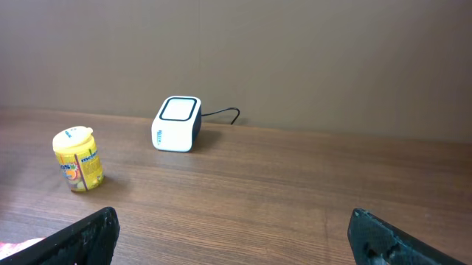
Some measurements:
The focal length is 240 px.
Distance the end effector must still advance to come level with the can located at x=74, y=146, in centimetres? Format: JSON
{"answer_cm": 24.6}
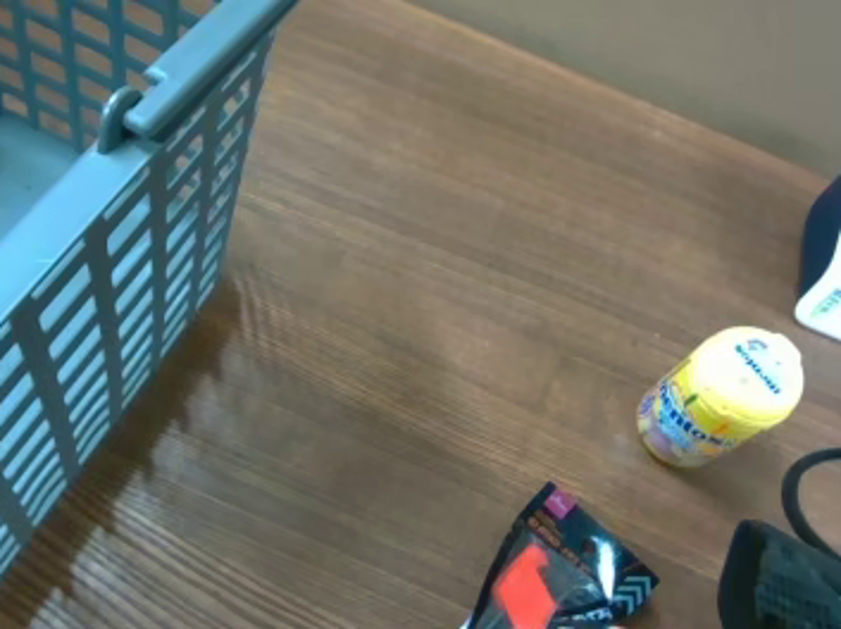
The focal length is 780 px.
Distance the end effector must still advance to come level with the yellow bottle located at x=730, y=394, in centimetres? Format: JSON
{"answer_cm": 28.6}
